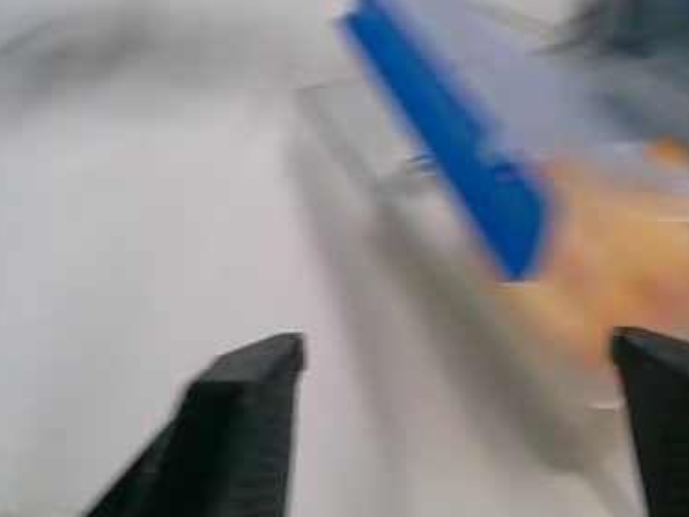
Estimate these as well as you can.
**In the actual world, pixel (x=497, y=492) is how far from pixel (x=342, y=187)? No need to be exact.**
Around 15 cm, point to point.

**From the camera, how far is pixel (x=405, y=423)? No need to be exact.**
It's 20 cm away.

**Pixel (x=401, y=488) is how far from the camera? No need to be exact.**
Depth: 18 cm.

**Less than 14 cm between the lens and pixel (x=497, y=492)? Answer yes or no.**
No.

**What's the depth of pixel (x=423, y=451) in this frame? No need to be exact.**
It's 19 cm away.

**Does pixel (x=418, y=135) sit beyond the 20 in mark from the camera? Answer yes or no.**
No.

